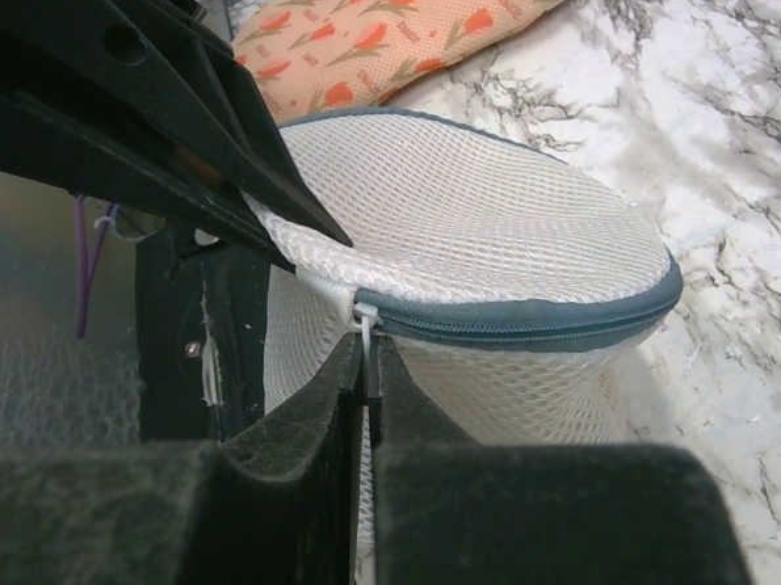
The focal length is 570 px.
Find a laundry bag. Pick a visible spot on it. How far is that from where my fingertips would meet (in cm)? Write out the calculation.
Where the fingertips would meet: at (366, 344), depth ≈ 14.9 cm
Laundry bag: at (506, 269), depth ≈ 16.3 cm
Ahead = object depth - fingertip depth = 16.3 - 14.9 = 1.4 cm
Right of the fingertips ≈ 3.9 cm
Down from the fingertips ≈ -2.0 cm
Distance = sqrt(ahead^2 + right^2 + down^2) = sqrt(1.4^2 + 3.9^2 + (-2.0)^2) = 4.6 cm
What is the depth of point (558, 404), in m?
0.192
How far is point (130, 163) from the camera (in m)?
0.145
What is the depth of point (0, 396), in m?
0.456
